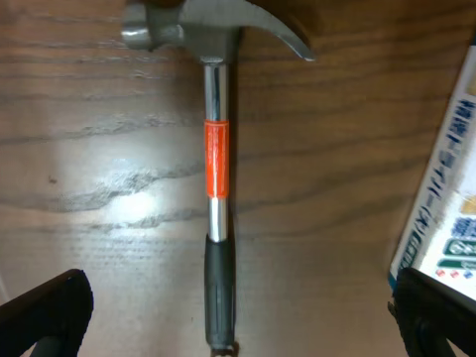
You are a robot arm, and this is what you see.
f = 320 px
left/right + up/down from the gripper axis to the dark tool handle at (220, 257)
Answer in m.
Left: 0.008m and down: 0.032m.
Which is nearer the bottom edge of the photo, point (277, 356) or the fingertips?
Point (277, 356).
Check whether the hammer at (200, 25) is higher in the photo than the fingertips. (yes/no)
Yes.
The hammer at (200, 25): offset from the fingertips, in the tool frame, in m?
Left: 0.012m, up: 0.073m and forward: 0.047m.
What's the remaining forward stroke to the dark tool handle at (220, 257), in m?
Approximately 0.058m.
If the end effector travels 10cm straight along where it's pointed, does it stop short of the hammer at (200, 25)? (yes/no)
No.
